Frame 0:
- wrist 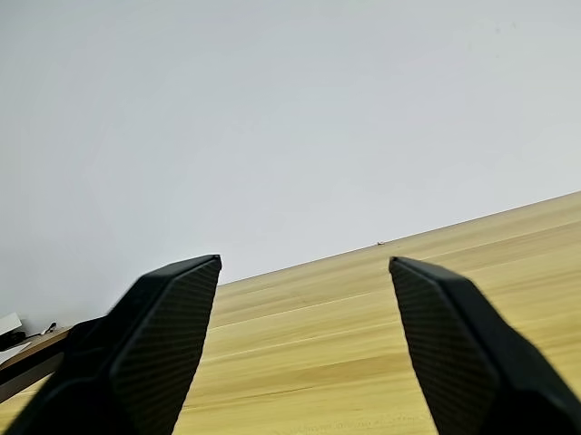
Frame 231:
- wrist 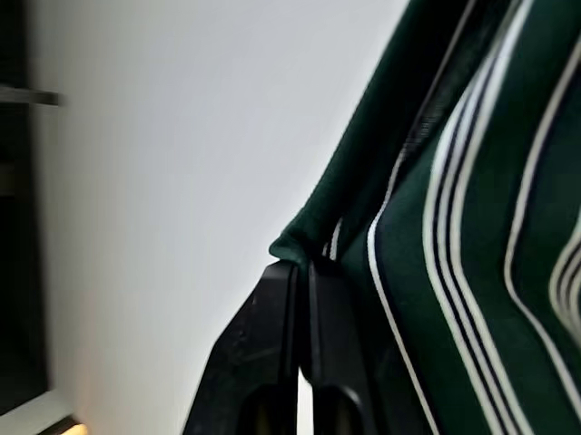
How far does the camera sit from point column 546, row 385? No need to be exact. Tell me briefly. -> Around 9 centimeters.
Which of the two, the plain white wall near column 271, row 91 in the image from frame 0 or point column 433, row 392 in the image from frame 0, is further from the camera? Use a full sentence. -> The plain white wall near column 271, row 91 in the image from frame 0 is the more distant one.
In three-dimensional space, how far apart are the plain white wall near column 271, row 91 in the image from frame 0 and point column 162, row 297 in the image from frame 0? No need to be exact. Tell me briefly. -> Roughly 80 centimeters in a straight line.
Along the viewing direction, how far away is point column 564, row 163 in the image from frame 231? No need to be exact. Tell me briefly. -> It's roughly 9 centimeters from the lens.
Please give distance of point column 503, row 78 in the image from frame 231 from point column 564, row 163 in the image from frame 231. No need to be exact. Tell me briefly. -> Around 4 centimeters, point to point.
